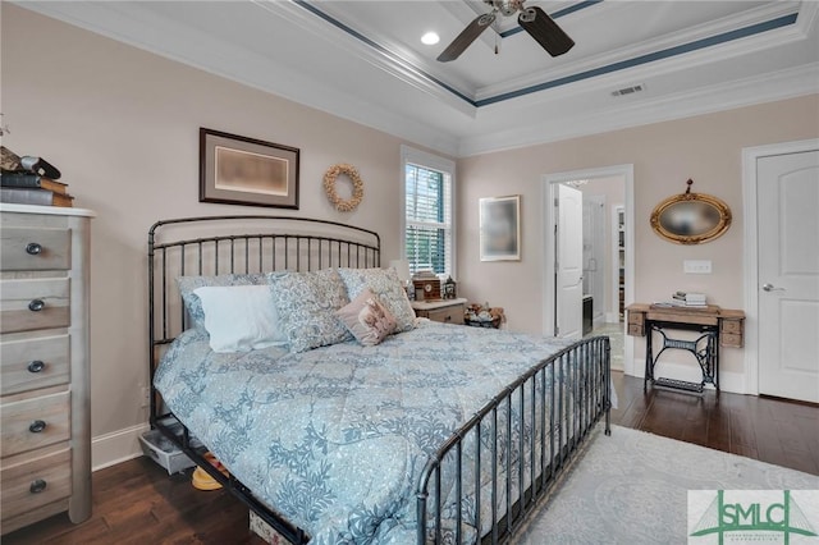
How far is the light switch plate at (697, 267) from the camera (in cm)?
382.0
